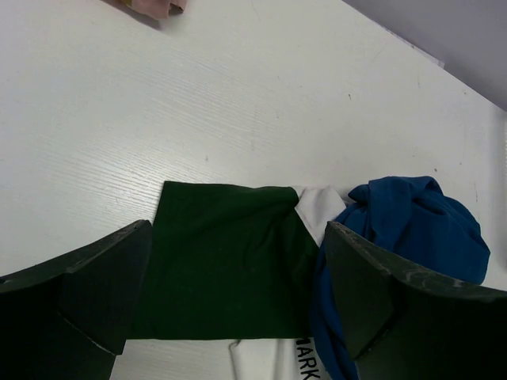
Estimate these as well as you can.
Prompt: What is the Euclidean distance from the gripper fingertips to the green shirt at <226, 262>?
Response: 21.2 cm

